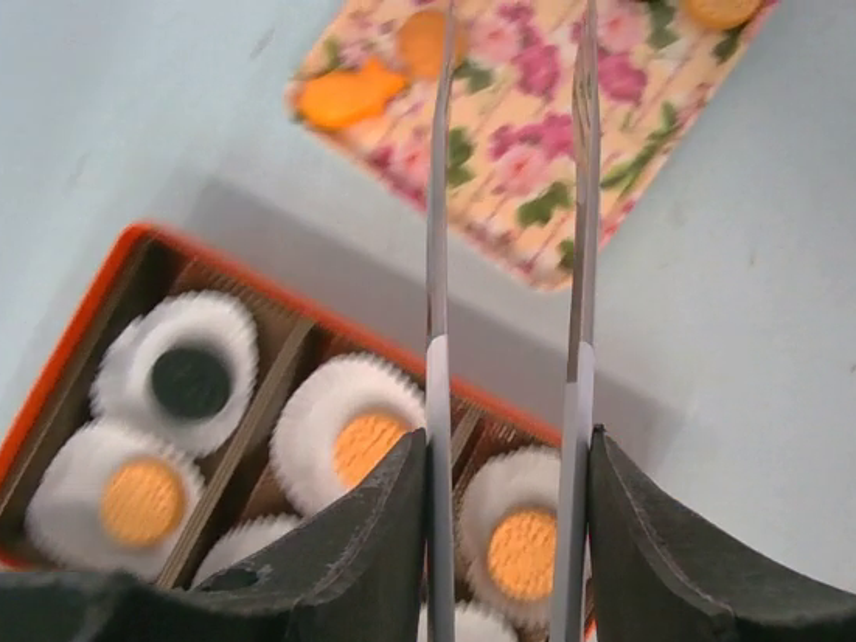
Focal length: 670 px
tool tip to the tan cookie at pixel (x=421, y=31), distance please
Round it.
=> ~34 centimeters.
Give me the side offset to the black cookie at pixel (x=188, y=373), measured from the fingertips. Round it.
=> 19 centimeters left.
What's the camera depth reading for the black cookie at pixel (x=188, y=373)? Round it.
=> ~39 centimeters.
